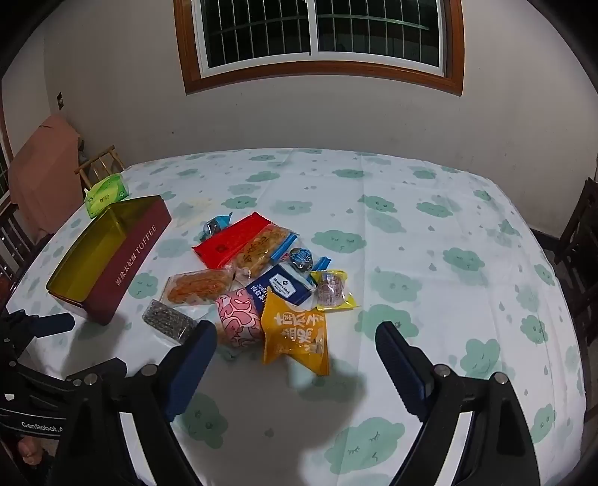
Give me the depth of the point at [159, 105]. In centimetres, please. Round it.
108
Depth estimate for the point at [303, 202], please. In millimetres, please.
371
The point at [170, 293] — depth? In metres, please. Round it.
0.24
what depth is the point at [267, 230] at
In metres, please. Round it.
0.29
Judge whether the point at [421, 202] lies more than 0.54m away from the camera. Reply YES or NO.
NO
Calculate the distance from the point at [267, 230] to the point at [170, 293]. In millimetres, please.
144
